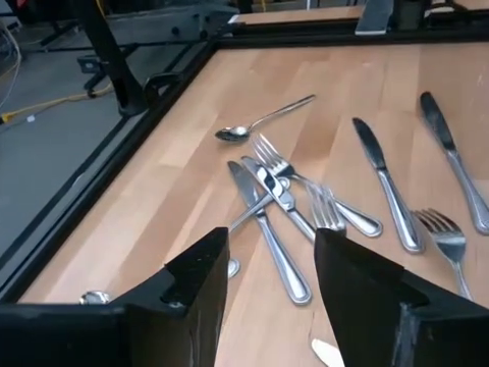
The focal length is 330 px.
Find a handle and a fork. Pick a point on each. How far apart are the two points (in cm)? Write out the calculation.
Handle: pixel (487, 224), depth ≈ 30.5 cm
Fork: pixel (448, 238), depth ≈ 28.8 cm
Offset in the image plane ≈ 4.9 cm
Depth offset = 30.5 - 28.8 = 1.7 cm
Straight-line distance = sqrt(offset in the image plane^2 + depth offset^2) = sqrt(4.9^2 + 1.7^2) = 5.2 cm
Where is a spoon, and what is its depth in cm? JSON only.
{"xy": [235, 134], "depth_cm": 47.1}
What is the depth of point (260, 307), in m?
0.30
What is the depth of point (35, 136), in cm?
242.2
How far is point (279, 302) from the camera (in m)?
0.30
